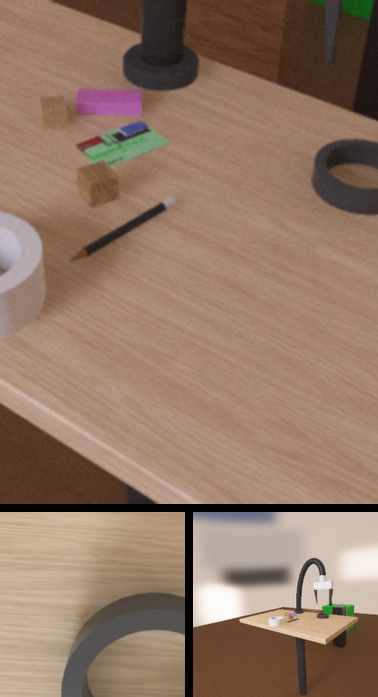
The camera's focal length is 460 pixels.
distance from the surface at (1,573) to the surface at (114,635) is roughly 69 millimetres
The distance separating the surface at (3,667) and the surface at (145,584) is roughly 94 millimetres.
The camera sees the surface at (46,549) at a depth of 241 millimetres.
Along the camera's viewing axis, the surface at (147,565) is 240 millimetres out.
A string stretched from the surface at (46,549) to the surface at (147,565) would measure 53 millimetres.
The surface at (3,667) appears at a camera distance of 270 millimetres.
